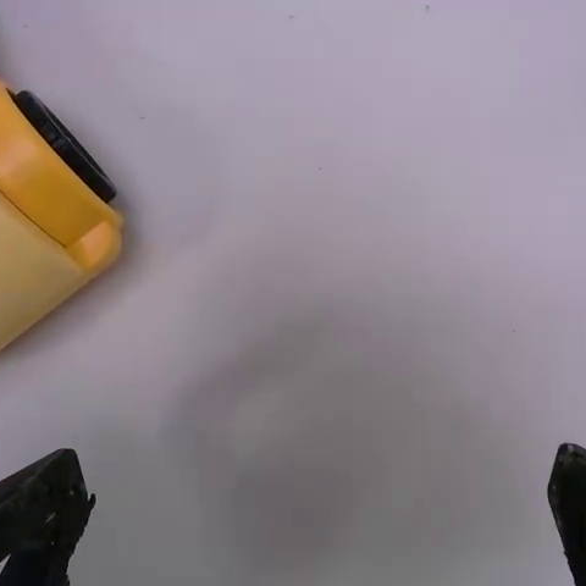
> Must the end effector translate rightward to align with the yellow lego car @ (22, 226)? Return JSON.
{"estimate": false}
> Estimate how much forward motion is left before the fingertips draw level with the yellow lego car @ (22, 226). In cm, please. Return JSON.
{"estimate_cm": 0.8}
